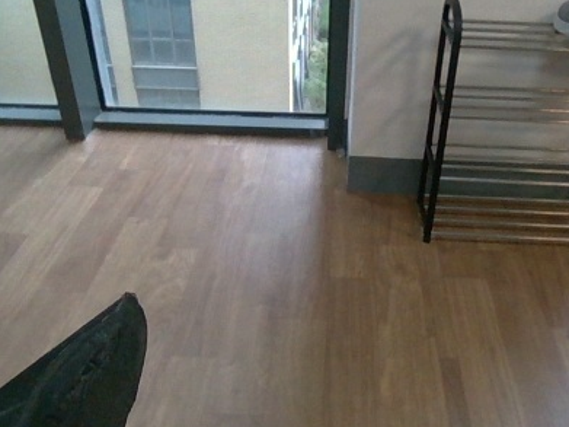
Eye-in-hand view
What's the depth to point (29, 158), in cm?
168.4 cm.
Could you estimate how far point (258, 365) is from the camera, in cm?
103.2 cm.
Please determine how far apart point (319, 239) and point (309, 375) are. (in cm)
37.9 cm.
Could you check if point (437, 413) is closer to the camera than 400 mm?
Nope.
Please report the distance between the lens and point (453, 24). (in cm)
106.1 cm.
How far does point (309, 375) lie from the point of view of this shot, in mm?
1010 mm.
